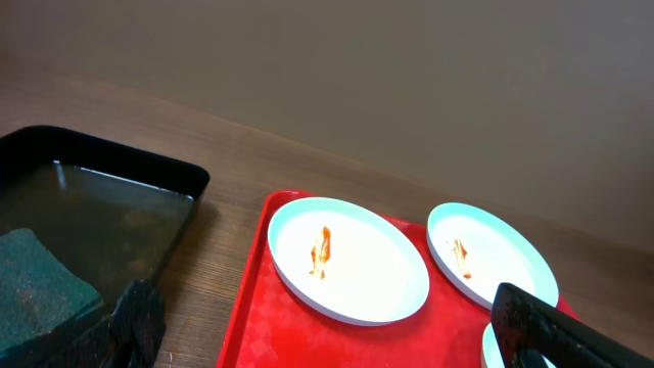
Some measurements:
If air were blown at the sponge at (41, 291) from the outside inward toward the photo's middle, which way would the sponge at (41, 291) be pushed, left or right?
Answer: right
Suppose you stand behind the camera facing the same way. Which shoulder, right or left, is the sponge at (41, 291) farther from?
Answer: right
